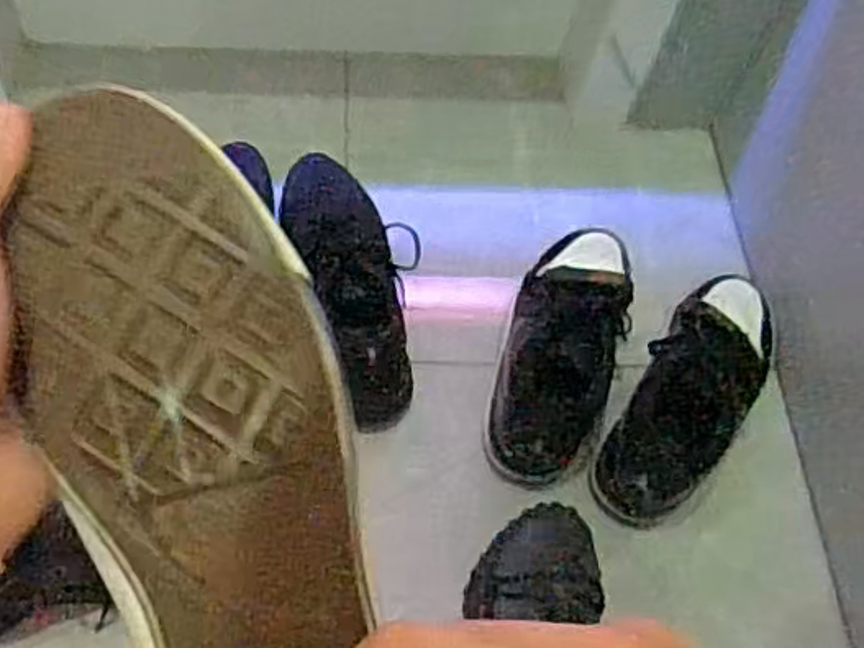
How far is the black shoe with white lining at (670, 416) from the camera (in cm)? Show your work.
Endpoints: (752, 282), (618, 521)
Actual span ≈ 26.3 cm
Apparent span = √((752 - 618)² + (521 - 282)²) = 274 px
Focal length ≈ 910 px
Depth = focal length · actual span / apparent span = 910 · 26.3 / 274 = 87.3 cm
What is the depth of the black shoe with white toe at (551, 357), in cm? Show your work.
Endpoints: (600, 227), (518, 483)
Actual span ≈ 26.4 cm
Apparent span = √((600 - 518)² + (483 - 227)²) = 269 px
Depth = focal length · actual span / apparent span = 910 · 26.4 / 269 = 89.3 cm
